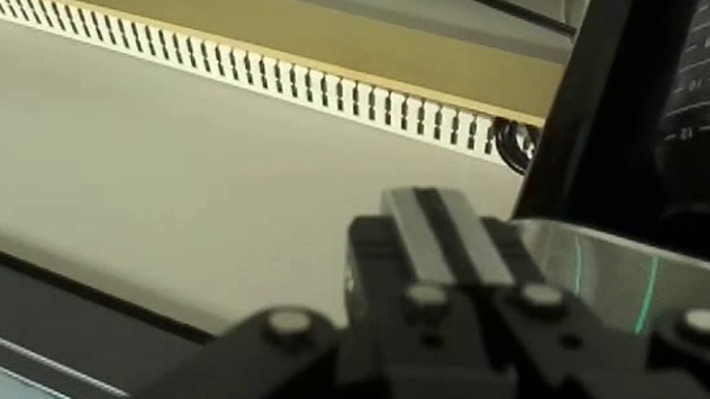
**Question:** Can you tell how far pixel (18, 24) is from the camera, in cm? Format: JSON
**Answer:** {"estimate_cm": 87}

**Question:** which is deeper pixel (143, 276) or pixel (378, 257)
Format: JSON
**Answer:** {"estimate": "pixel (143, 276)"}

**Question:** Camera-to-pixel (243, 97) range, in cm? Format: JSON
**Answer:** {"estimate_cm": 82}

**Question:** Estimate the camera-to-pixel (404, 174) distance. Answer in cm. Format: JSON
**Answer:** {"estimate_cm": 77}

